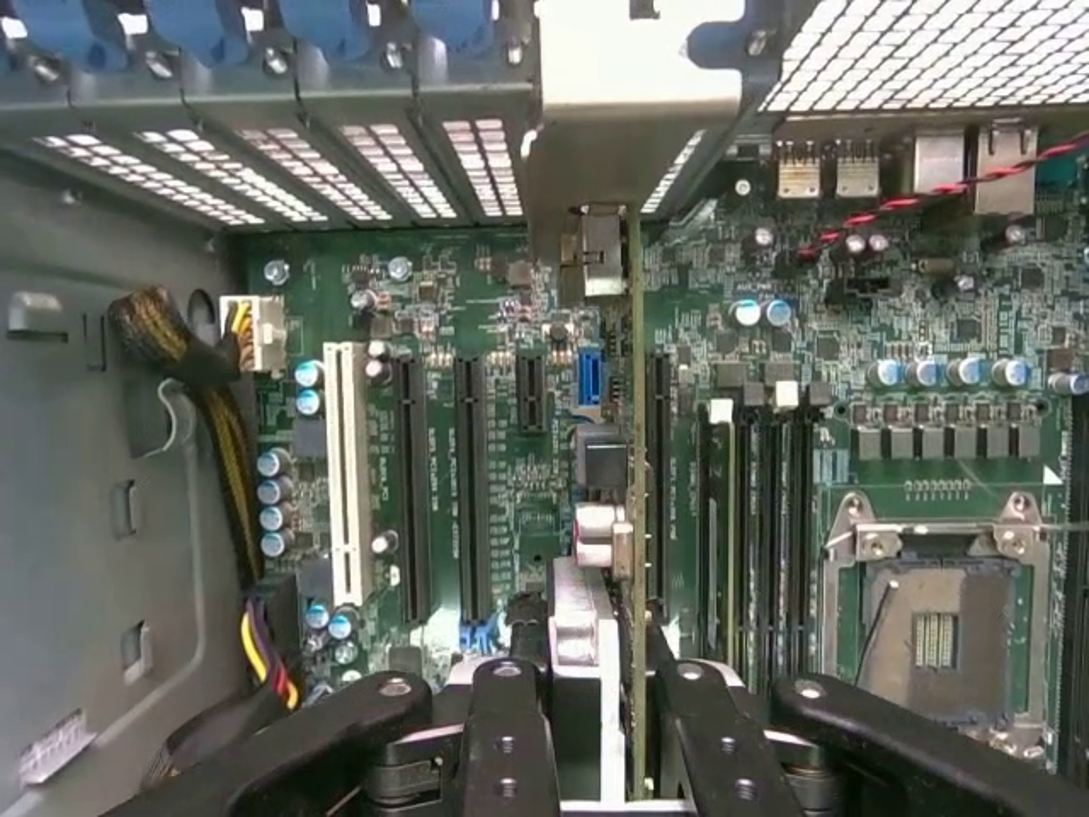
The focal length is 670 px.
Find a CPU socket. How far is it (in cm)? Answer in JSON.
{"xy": [928, 630], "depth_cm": 22.8}
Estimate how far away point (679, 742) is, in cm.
8.7
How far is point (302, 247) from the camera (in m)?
0.225
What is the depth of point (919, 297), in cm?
22.1
